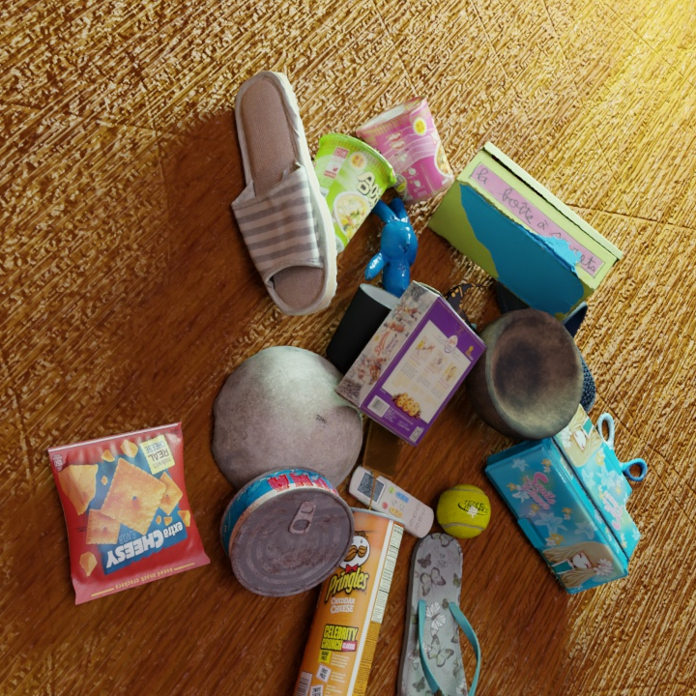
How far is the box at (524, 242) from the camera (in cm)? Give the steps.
Endpoints: (455, 176), (596, 290)
Actual size: about 22.8 cm
Size in pixels = sqrt((596 - 455)^2 + (290 - 176)^2) = 181 px
Focal length: about 890 px
Distance = focal length * actual size / size in pixels = 890 * 22.8 / 181 = 112.1 cm
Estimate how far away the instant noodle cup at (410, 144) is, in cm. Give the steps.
Endpoints: (386, 111), (430, 198)
Actual size: about 12.0 cm
Size in pixels = sqrt((430 - 386)^2 + (198 - 111)^2) = 97 px
Distance = focal length * actual size / size in pixels = 890 * 12.0 / 97 = 110.1 cm
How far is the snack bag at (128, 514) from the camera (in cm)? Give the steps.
Endpoints: (112, 436), (143, 584)
Actual size: about 14.5 cm
Size in pixels = sqrt((143 - 112)^2 + (584 - 436)^2) = 151 px
Distance = focal length * actual size / size in pixels = 890 * 14.5 / 151 = 85.5 cm
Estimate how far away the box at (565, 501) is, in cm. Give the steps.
Endpoints: (533, 441), (623, 577)
Actual size: about 21.4 cm
Size in pixels = sqrt((623 - 533)^2 + (577 - 441)^2) = 163 px
Distance = focal length * actual size / size in pixels = 890 * 21.4 / 163 = 116.8 cm
